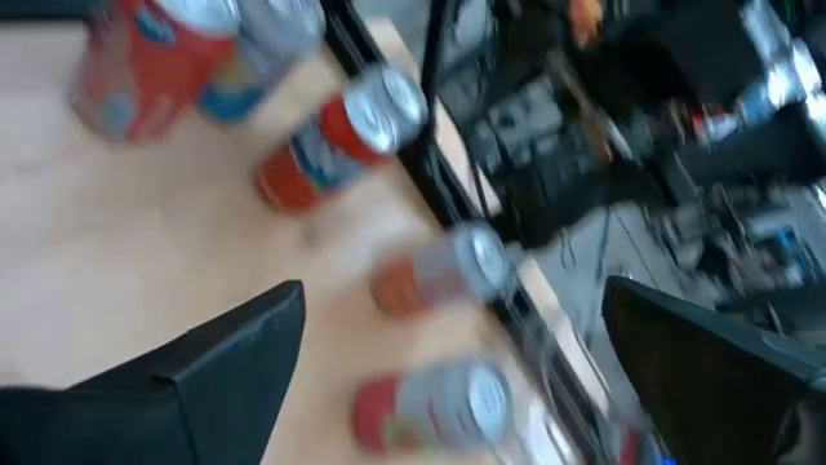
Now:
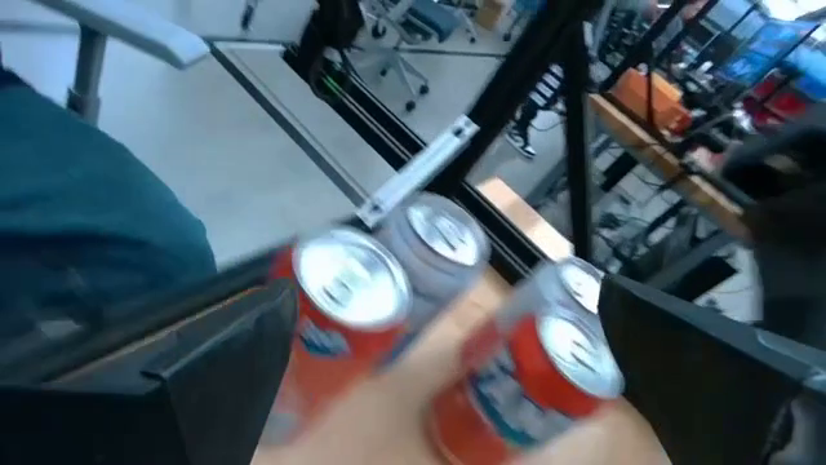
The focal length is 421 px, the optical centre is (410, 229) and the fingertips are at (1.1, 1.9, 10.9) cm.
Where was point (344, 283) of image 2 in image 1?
out of view
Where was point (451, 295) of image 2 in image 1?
[288, 59]
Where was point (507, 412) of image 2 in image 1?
[313, 155]
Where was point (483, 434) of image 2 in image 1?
[296, 177]
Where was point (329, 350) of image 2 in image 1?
[158, 34]
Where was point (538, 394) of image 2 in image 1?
[334, 140]
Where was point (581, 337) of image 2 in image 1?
[378, 111]
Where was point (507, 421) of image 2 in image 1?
[312, 164]
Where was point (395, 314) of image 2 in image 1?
[220, 25]
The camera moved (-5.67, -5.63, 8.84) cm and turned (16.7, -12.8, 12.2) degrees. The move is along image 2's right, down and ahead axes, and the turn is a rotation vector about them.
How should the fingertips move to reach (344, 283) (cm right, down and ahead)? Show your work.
In image 1: out of view, so can't triangulate
Estimated depth ≈ 17.6 cm
Right of the camera = (x − centre x) × depth / focal length = (344 − 410) × 17.6 / 421 = -2.8 cm
Down from the camera = (y − centre y) × depth / focal length = (283 − 229) × 17.6 / 421 = 2.3 cm
Offset = (right, down, depth) − fingertips = (-2.8, 2.3, 17.6) − (1.1, 1.9, 10.9) = (-3.9, 0.4, 6.7) cm
Between the fingers? no
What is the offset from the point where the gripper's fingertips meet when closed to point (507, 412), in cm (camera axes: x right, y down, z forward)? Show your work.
In image 1: (313, 155)
Lens distortion: small
Corrected for the turn = (313, 155) rotated by (-16.7, 12.8, -12.2) degrees = (409, 290)
Parallax in y = 290 − 412 = -122 px
Pixels from centre = 290 − 229 = 61 px
Depth = (focal length × move down − pixels from centre × move ahead) / parallax = (421 × (-5.63) − 61 × 8.84) / (-122) = (-2370.23 − 539.24) / (-122) = -2909.47 / (-122) = 23.8 cm
Right of the camera = (x − centre x) × depth / focal length = (507 − 410) × 23.8 / 421 = 5.5 cm
Down from the camera = (y − centre y) × depth / focal length = (412 − 229) × 23.8 / 421 = 10.3 cm
Offset = (right, down, depth) − fingertips = (5.5, 10.3, 23.8) − (1.1, 1.9, 10.9) = (4.4, 8.4, 12.9) cm
Between the fingers? no
